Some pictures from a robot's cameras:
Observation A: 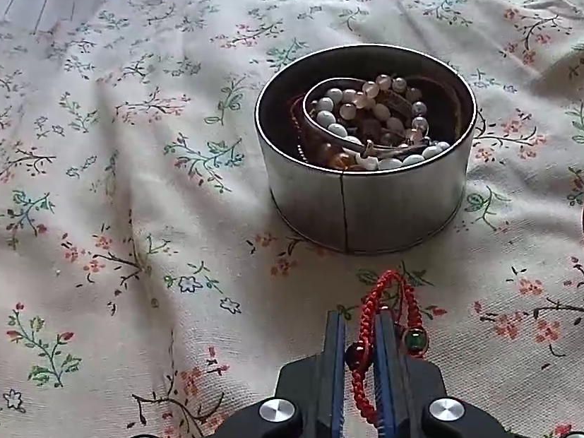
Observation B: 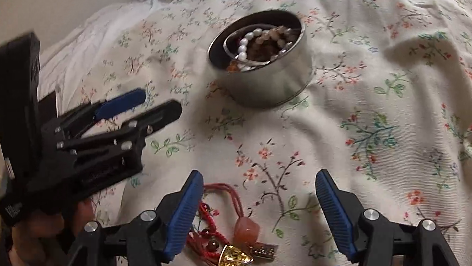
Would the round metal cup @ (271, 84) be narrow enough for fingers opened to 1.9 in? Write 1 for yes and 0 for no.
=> 0
